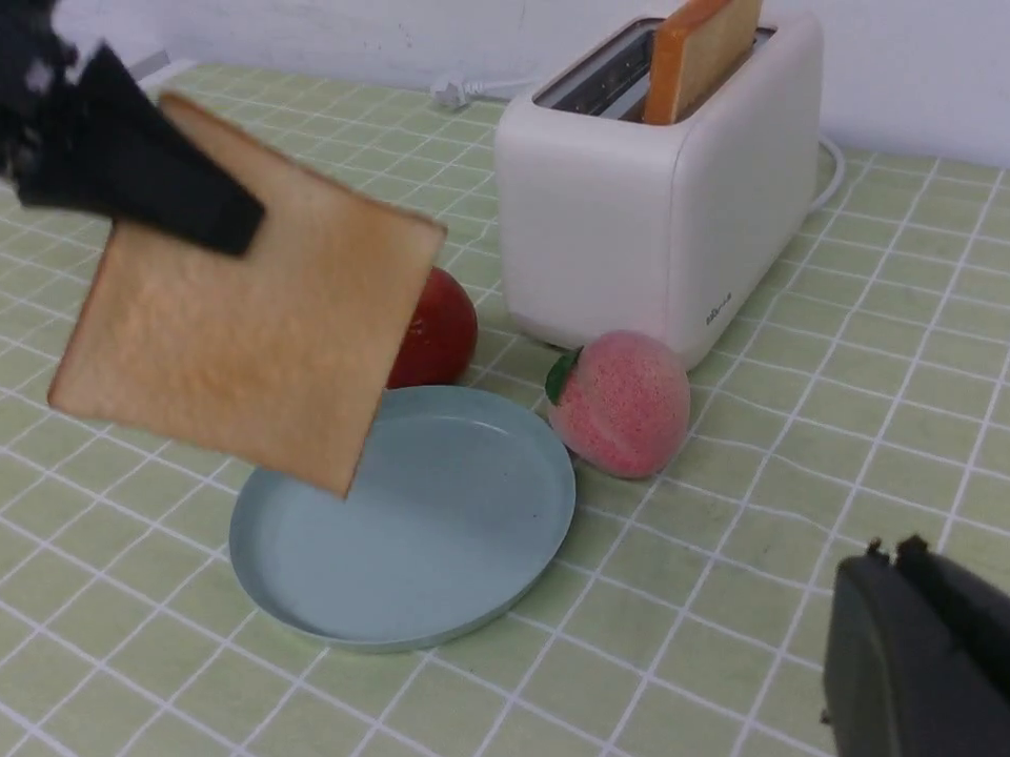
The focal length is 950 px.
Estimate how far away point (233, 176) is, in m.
0.350
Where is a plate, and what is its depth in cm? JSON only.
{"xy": [389, 569], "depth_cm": 49.7}
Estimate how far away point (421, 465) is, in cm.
55.2
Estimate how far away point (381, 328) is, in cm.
39.4
